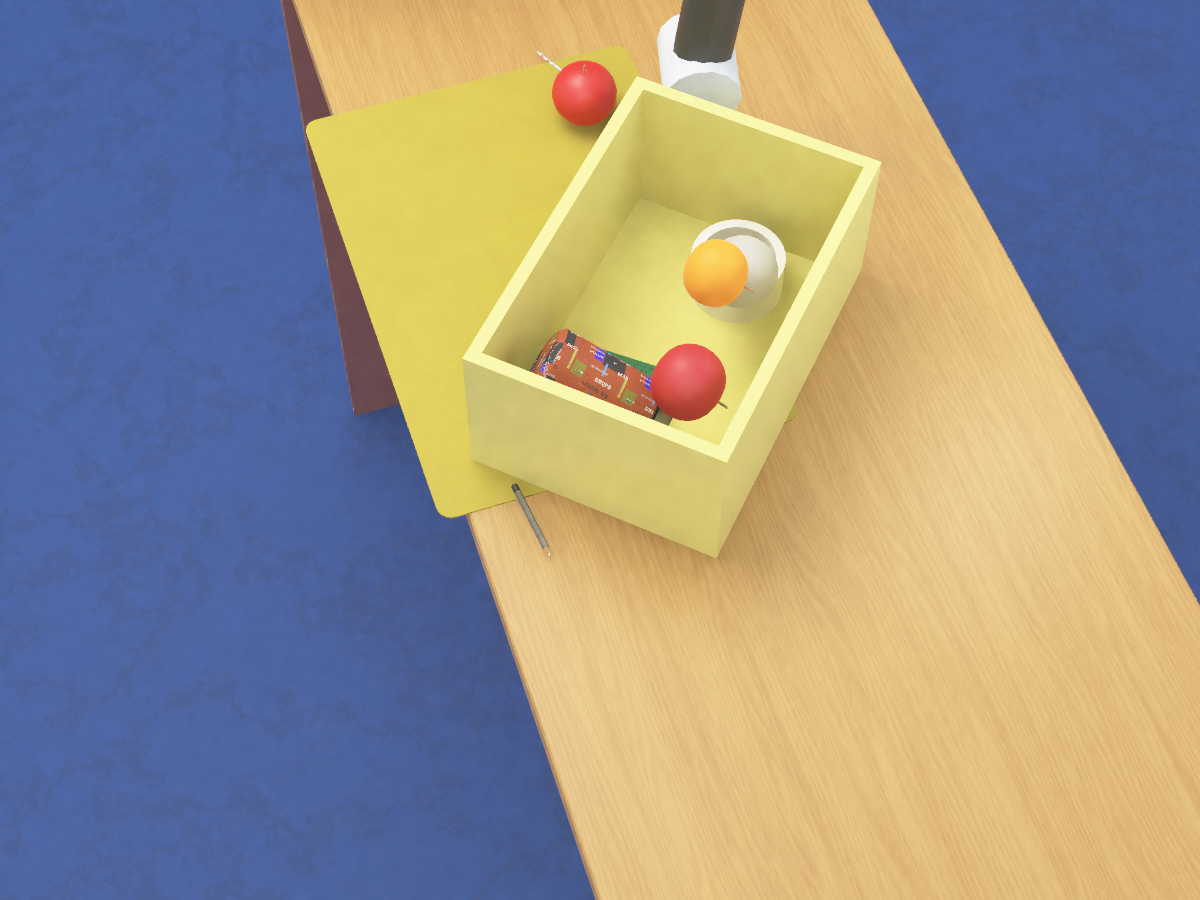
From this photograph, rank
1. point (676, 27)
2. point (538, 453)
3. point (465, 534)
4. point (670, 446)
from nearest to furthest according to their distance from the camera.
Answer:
point (670, 446) → point (538, 453) → point (676, 27) → point (465, 534)

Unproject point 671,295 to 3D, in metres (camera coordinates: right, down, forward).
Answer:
(0.073, -0.159, 2.065)

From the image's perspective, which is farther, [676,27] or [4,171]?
[4,171]

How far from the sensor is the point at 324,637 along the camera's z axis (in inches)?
113.10

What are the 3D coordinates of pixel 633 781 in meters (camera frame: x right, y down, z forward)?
(0.030, 0.294, 1.782)

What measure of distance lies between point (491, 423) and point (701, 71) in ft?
1.376

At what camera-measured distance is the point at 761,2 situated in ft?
7.534

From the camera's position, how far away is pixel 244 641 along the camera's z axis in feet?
9.411

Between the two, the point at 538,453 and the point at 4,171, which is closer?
the point at 538,453

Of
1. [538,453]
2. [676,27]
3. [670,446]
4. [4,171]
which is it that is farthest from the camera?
[4,171]

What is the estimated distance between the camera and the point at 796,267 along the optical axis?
2.085m

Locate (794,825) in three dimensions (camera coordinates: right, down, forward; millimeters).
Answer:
(170, 329, 1761)

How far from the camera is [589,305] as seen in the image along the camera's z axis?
2057mm

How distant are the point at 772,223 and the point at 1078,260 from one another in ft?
4.332

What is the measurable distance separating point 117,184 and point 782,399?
1749 mm

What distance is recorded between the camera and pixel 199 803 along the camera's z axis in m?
2.736

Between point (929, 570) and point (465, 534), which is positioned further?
point (465, 534)

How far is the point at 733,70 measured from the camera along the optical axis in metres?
2.019

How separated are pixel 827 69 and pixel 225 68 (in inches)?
60.32

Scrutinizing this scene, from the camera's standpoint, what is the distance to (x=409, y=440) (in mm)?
3053

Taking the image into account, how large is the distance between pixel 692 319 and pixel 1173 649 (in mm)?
572

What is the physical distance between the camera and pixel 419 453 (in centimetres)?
196.3

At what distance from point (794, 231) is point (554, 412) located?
0.393 metres
